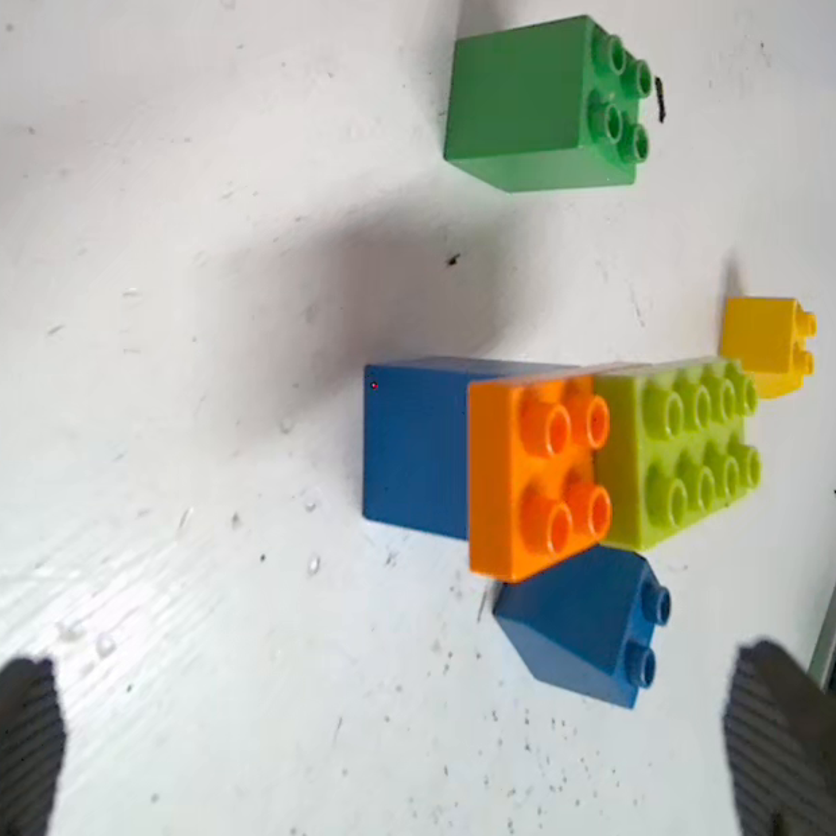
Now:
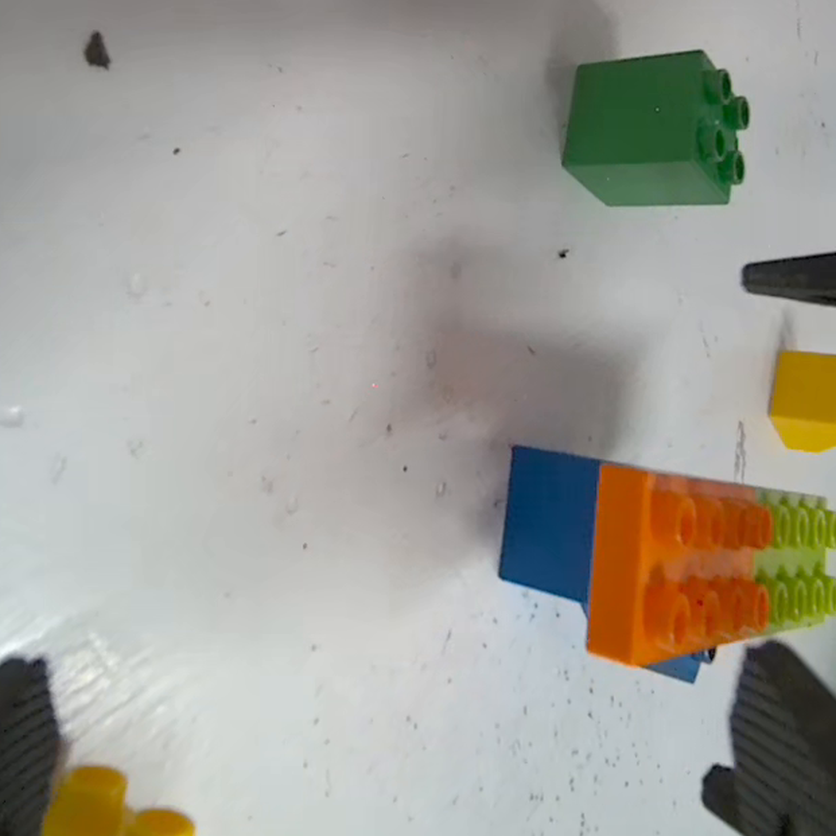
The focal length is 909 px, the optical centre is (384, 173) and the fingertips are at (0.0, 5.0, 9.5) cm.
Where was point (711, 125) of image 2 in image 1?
[605, 100]
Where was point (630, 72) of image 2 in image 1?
[512, 45]
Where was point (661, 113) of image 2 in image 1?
[549, 91]
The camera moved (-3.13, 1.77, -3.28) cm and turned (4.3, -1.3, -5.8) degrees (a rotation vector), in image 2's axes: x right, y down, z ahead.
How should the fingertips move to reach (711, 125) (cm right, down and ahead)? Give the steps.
Same point in image 1: (605, 100)
Lens distortion: small
Corrected for the turn = (605, 100) rotated by (-4.3, 1.3, 5.8) degrees = (629, 192)
Disparity in x = 629 - 711 = -82 px
Pixels from centre = 629 - 384 = 245 px
Depth = (focal length * move right - pixels from centre * move ahead) / disparity = (909 * (-3.13) - 245 * (-3.28)) / (-82) = (-2845.17 - (-803.6)) / (-82) = -2041.57 / (-82) = 24.9 cm
Right of the camera = (x - centre x) * depth / focal length = (711 - 384) * 24.9 / 909 = 9.0 cm
Down from the camera = (y - centre y) * depth / focal length = (125 - 173) * 24.9 / 909 = -1.3 cm
From the fingertips = (right, down, depth) - fingertips = (9.0, -1.3, 24.9) - (0.0, 5.0, 9.5) = (9.0, -6.3, 15.4) cm
Between the fingers? no
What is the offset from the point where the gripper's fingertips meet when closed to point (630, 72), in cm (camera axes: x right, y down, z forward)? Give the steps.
Same point in image 1: (512, 45)
Lens distortion: small
Corrected for the turn = (512, 45) rotated by (-4.3, 1.3, 5.8) degrees = (541, 128)
Disparity in x = 541 - 630 = -89 px
Pixels from centre = 541 - 384 = 157 px
Depth = (focal length * move right - pixels from centre * move ahead) / disparity = (909 * (-3.13) - 157 * (-3.28)) / (-89) = (-2845.17 - (-514.96)) / (-89) = -2330.21 / (-89) = 26.2 cm
Right of the camera = (x - centre x) * depth / focal length = (630 - 384) * 26.2 / 909 = 7.1 cm
Down from the camera = (y - centre y) * depth / focal length = (72 - 173) * 26.2 / 909 = -2.9 cm
From the fingertips = (right, down, depth) - fingertips = (7.1, -2.9, 26.2) - (0.0, 5.0, 9.5) = (7.1, -7.9, 16.7) cm
Between the fingers? no
